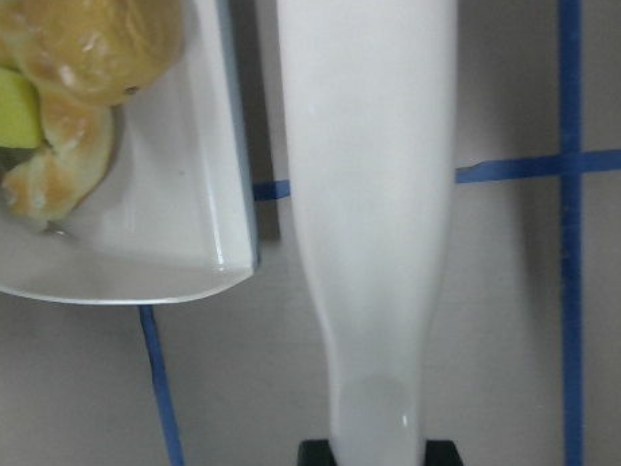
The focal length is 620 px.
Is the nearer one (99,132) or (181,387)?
(99,132)

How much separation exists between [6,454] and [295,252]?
0.269m

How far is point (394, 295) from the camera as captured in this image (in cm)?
13.8

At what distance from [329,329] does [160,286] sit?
22.2 cm

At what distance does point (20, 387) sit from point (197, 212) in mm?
187

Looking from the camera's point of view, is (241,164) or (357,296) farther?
(241,164)

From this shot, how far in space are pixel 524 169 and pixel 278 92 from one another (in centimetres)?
12.9

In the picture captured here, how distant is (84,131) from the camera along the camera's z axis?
31.8 cm

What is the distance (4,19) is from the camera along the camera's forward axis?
307 millimetres

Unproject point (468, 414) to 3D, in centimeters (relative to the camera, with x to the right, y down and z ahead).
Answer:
(8.9, 10.2, 34.5)

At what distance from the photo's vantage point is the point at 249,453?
0.389 meters

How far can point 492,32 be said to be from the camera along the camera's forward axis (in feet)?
0.942

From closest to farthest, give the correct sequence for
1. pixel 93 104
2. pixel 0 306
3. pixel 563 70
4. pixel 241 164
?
pixel 563 70, pixel 93 104, pixel 241 164, pixel 0 306

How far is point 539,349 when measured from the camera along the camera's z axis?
324 millimetres

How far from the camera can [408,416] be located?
139 mm

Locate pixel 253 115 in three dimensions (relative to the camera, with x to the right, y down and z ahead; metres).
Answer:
(-0.029, -0.061, 0.327)

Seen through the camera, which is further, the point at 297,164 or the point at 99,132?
the point at 99,132

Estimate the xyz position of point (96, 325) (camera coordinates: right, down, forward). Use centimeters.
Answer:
(-13.2, 5.7, 39.0)

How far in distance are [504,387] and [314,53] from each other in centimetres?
26.0

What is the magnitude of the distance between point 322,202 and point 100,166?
0.756 feet

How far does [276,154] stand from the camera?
1.081 feet

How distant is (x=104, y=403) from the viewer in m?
0.406

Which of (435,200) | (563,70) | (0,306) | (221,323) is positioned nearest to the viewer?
(435,200)
